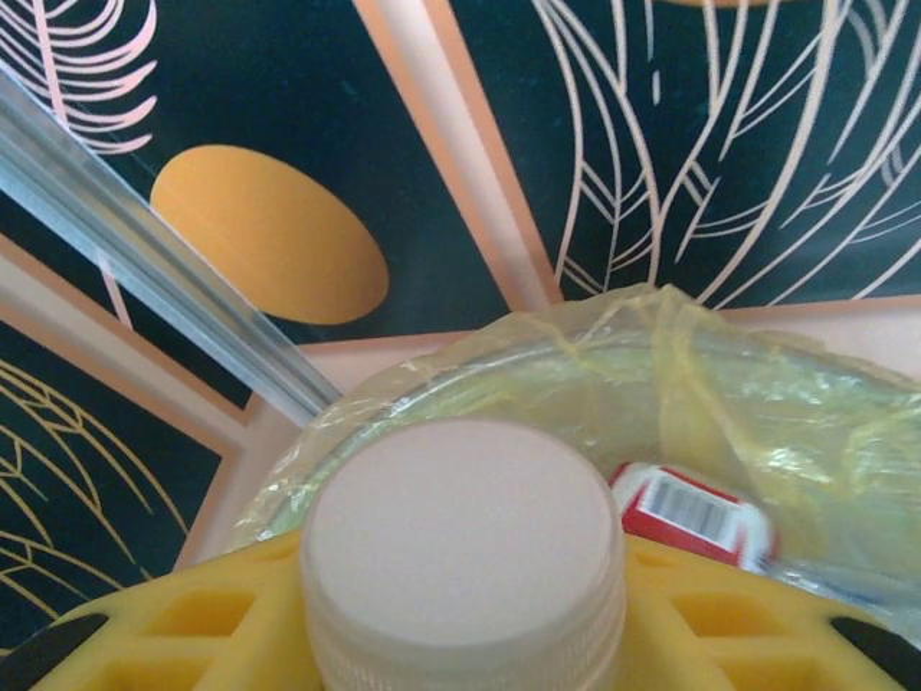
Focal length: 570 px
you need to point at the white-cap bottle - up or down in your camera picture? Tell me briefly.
The answer is up.
